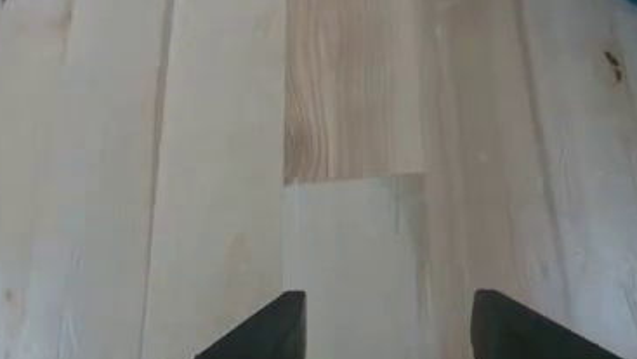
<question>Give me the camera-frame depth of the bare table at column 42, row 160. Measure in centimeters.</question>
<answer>20.4 centimeters.</answer>
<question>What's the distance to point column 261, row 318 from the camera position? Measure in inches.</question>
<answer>3.6 inches.</answer>
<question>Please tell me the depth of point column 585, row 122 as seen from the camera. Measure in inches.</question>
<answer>6.4 inches.</answer>
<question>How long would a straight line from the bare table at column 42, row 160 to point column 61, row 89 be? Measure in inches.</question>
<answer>1.1 inches.</answer>
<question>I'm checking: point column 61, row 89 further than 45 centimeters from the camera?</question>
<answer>No.</answer>
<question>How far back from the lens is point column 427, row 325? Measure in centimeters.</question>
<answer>15.2 centimeters.</answer>
